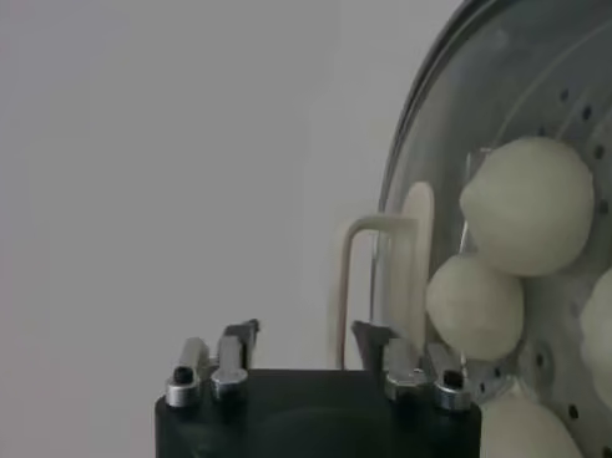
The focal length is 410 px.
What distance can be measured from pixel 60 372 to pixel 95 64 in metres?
0.384

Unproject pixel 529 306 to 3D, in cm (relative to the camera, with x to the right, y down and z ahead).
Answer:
(14.3, 5.0, 26.8)

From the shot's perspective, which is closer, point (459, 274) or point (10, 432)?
point (459, 274)

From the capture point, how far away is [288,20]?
520 mm

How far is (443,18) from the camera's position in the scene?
53.8 cm

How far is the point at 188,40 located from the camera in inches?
19.95

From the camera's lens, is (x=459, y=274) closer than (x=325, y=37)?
Yes

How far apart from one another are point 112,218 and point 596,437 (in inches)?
19.61

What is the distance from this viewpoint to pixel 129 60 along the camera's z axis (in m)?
0.501

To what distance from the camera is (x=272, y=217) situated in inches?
20.12

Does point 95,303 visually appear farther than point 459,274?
Yes

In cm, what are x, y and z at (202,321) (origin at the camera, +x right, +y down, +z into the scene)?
(-12.8, 11.5, 50.2)

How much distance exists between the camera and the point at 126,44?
50.0 centimetres

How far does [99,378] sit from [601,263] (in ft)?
1.709

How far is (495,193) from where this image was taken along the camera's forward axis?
21.6cm

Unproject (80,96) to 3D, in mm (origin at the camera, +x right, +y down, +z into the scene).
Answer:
(-278, -163, 495)

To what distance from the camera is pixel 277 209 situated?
0.512 meters

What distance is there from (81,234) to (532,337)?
486mm

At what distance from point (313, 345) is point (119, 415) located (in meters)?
0.256

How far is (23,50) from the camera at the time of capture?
0.491 m

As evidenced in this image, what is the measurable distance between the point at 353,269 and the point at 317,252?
0.177 ft
